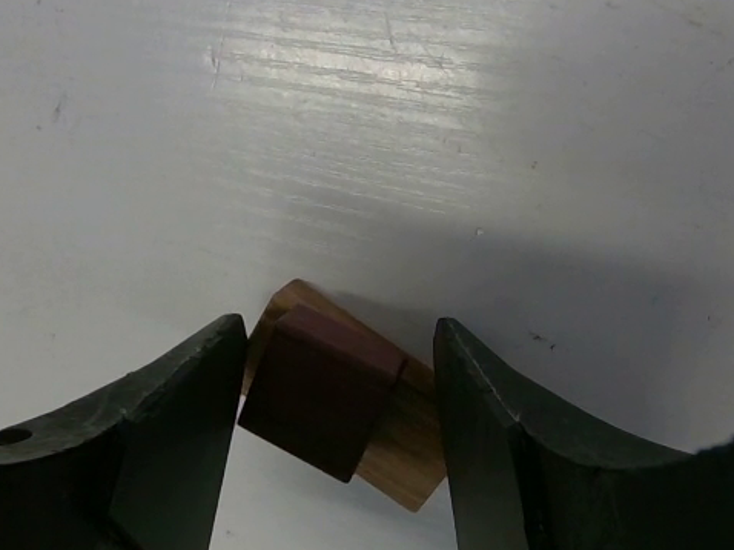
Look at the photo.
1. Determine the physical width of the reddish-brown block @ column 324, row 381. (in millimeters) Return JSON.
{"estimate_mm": 29}
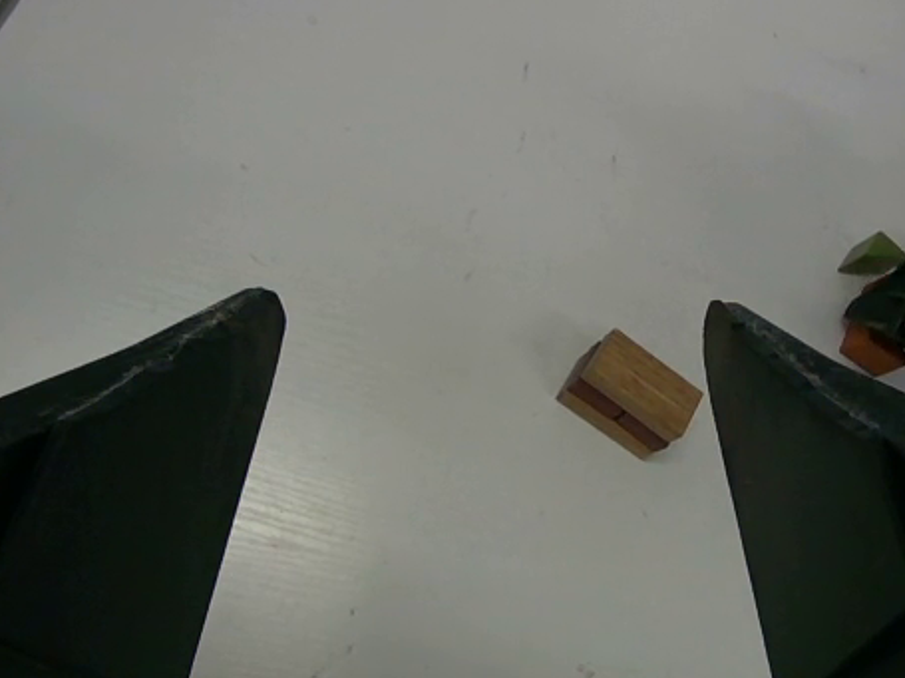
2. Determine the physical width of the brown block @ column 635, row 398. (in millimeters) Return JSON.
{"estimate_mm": 63}
